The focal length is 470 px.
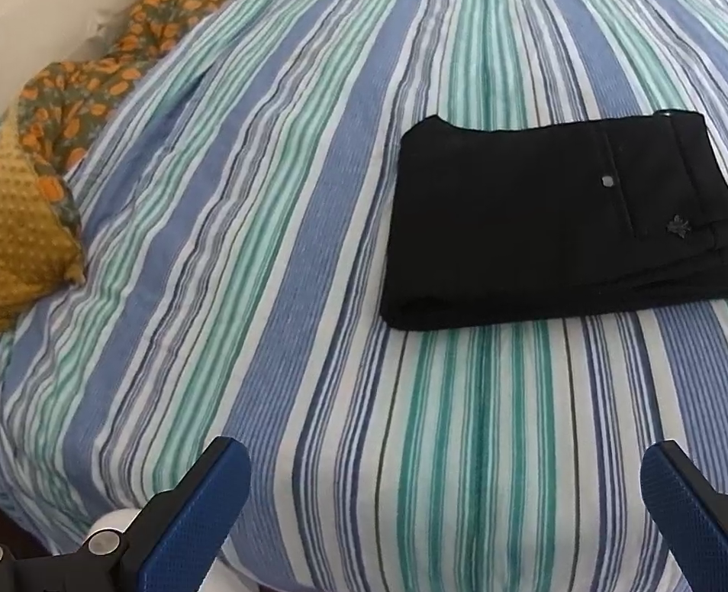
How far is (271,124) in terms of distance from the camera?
59.0 centimetres

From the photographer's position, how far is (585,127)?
378 millimetres

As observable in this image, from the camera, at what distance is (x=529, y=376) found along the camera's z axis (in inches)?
11.83

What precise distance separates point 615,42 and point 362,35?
41.3 centimetres

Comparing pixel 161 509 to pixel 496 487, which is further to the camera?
pixel 496 487

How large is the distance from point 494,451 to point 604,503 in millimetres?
76

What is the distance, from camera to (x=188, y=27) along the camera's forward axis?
2.787 feet

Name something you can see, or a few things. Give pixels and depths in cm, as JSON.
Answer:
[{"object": "striped bedspread", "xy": [449, 413], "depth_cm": 29.7}, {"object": "black pants", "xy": [566, 218], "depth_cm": 33.2}]

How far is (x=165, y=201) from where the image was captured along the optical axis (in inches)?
22.53

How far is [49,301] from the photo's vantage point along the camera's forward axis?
1.754 ft

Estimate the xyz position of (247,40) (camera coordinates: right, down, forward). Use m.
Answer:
(-0.247, -0.497, 0.815)

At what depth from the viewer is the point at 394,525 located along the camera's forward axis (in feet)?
0.854

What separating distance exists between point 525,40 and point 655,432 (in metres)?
0.575

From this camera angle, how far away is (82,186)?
60.2 centimetres

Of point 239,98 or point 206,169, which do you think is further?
point 239,98

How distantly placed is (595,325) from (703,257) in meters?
0.099

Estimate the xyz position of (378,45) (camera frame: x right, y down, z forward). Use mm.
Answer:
(11, -402, 683)

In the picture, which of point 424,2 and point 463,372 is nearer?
point 463,372
